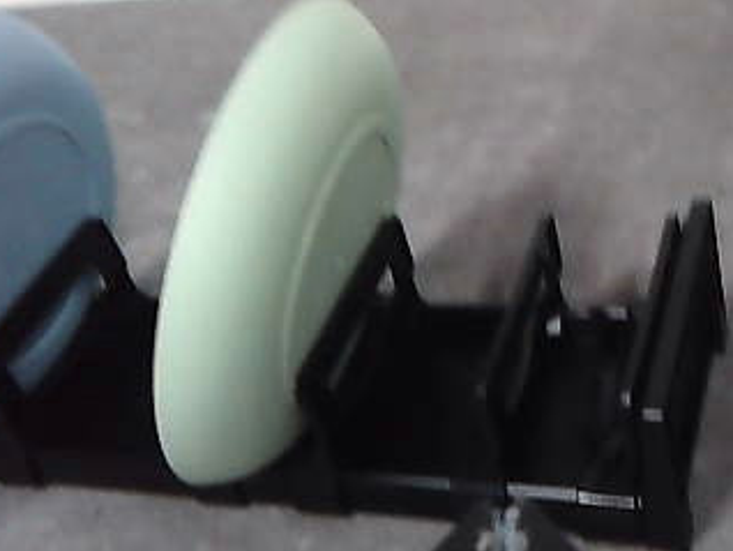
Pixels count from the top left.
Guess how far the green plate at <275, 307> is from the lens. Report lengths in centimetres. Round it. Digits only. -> 36
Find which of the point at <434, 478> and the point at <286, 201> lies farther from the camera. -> point at <434, 478>
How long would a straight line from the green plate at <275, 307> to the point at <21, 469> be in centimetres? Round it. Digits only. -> 22
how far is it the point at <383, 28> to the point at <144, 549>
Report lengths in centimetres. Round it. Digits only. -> 45
